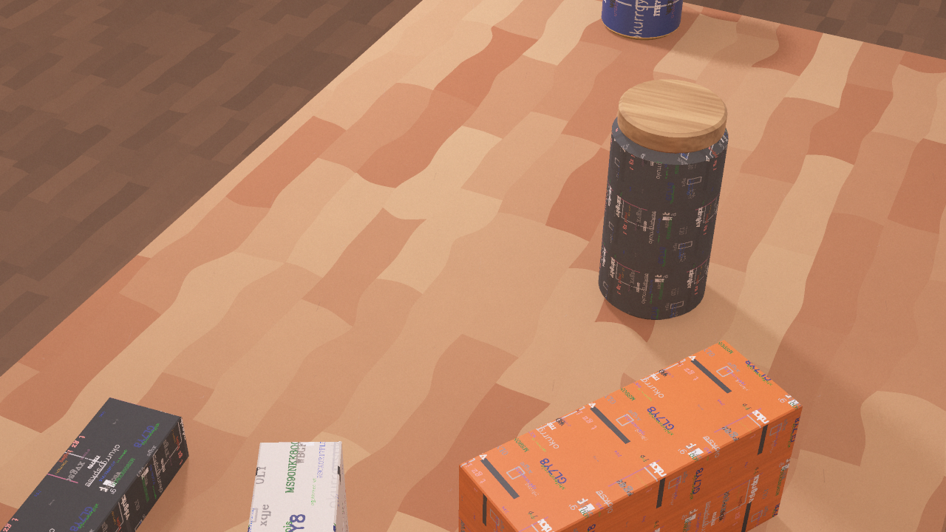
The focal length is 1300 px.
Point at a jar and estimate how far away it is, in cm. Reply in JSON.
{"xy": [662, 198], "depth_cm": 82.2}
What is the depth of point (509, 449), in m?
0.674
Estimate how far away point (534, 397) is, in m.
0.833
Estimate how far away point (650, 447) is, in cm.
67.6
